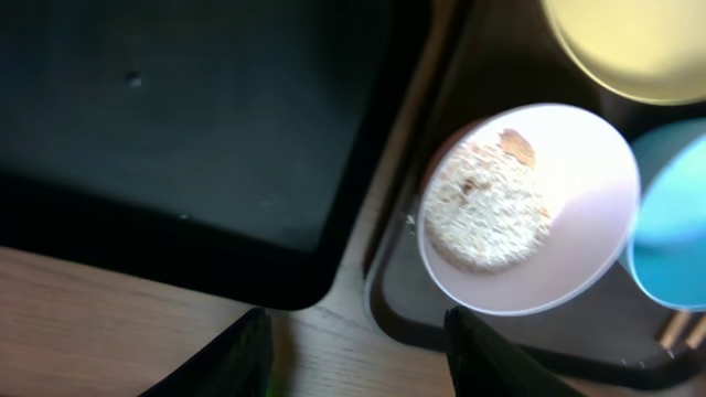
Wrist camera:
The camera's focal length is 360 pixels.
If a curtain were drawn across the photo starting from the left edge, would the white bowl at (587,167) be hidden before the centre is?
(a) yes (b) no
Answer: b
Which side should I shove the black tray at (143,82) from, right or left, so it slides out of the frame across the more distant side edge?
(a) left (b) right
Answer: a
